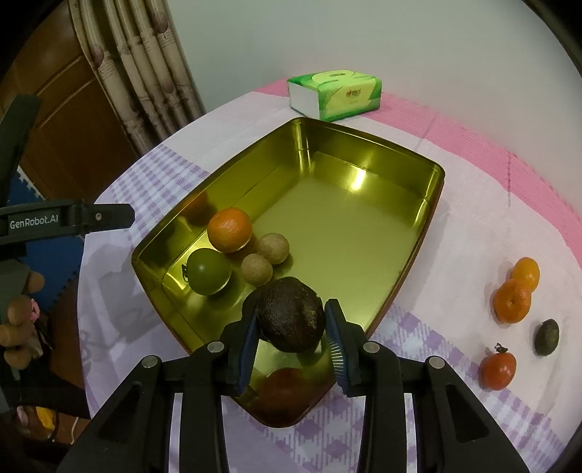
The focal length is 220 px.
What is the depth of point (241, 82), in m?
0.63
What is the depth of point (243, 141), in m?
0.30
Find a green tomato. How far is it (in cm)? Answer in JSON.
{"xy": [209, 271], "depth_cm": 15.6}
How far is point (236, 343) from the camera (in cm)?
8.1
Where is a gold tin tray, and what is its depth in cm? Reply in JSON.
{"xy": [363, 225], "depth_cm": 19.2}
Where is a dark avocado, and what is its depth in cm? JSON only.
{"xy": [291, 314], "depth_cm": 10.0}
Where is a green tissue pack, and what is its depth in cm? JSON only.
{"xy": [334, 94], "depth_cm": 26.6}
